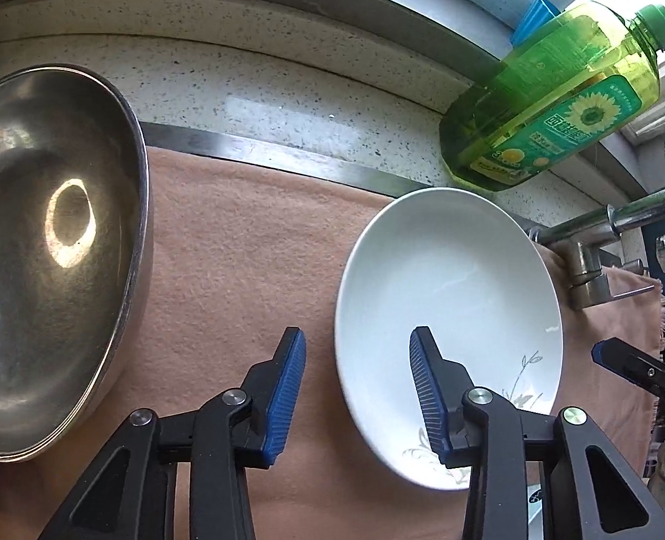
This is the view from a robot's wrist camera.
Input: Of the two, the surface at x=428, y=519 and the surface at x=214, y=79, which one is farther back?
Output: The surface at x=214, y=79.
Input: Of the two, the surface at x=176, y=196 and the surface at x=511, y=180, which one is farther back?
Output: The surface at x=511, y=180.
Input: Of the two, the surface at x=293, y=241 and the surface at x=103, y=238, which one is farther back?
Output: The surface at x=293, y=241.
